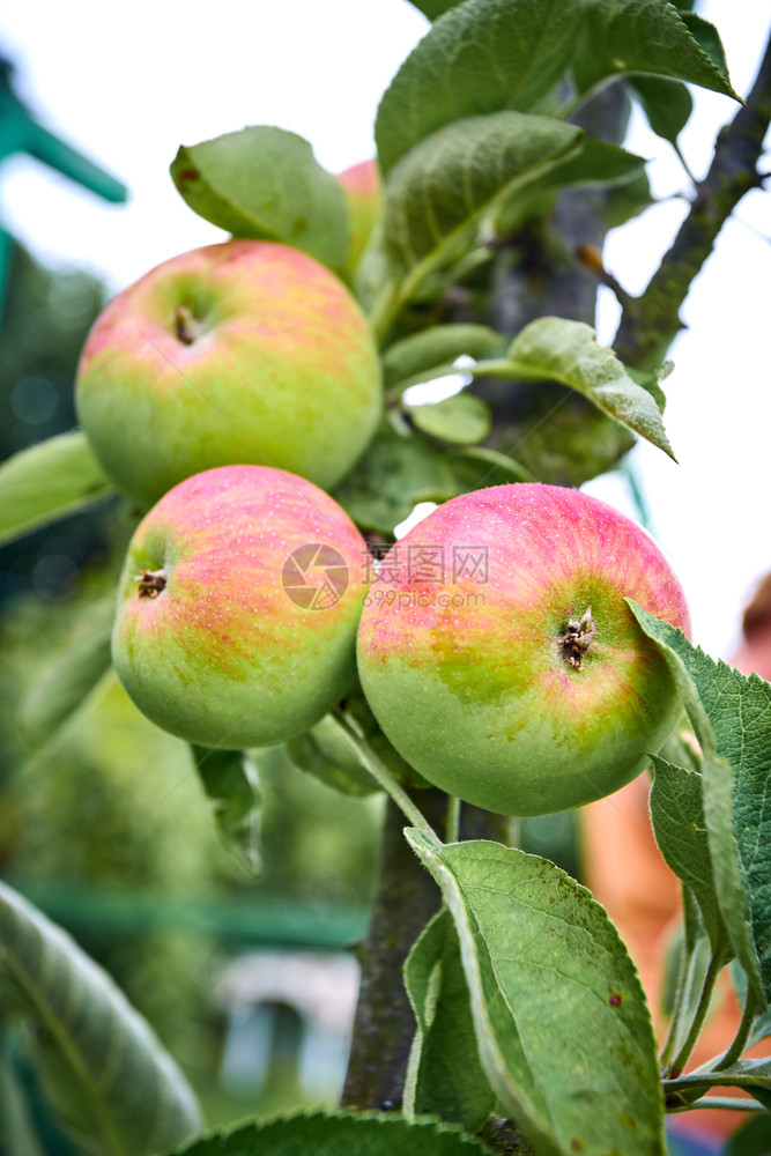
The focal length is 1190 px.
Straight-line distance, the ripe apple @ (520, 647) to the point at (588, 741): 2 cm.
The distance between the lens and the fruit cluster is 27 cm.
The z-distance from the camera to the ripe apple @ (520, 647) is 24 cm.
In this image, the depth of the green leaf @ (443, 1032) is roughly 26 cm.
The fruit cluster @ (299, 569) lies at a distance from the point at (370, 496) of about 6 cm.
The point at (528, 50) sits 30 cm from the camera.
